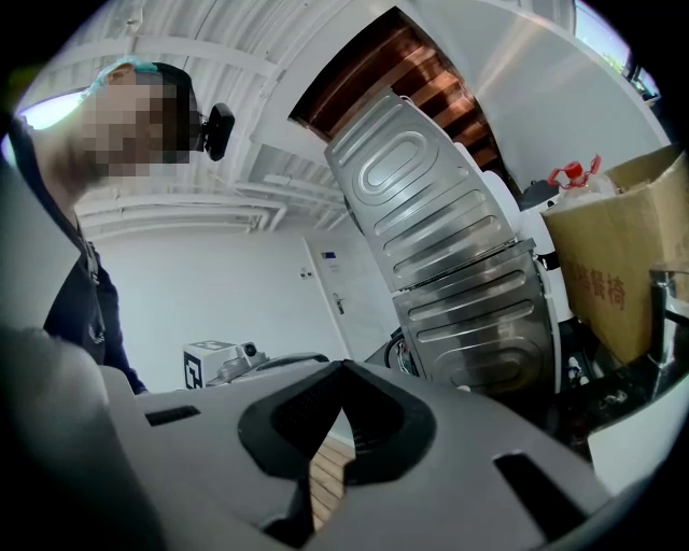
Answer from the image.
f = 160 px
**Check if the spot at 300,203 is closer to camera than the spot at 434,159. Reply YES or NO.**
NO

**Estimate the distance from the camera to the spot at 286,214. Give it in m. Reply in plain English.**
Measured from the camera, the spot at 286,214 is 2.34m away.

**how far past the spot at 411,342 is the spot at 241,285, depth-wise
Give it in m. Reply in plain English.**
The depth gap between the spot at 411,342 and the farther spot at 241,285 is 0.95m.

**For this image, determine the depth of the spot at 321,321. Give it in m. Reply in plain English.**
The spot at 321,321 lies at roughly 2.02m from the camera.

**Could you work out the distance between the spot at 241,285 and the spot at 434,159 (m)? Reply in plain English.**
The real-world distance between the spot at 241,285 and the spot at 434,159 is approximately 1.86m.

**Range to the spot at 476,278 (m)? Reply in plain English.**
The camera's distance to the spot at 476,278 comes out to 0.42m.

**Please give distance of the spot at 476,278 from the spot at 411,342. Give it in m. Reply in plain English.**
A straight line from the spot at 476,278 to the spot at 411,342 would be 0.35m long.

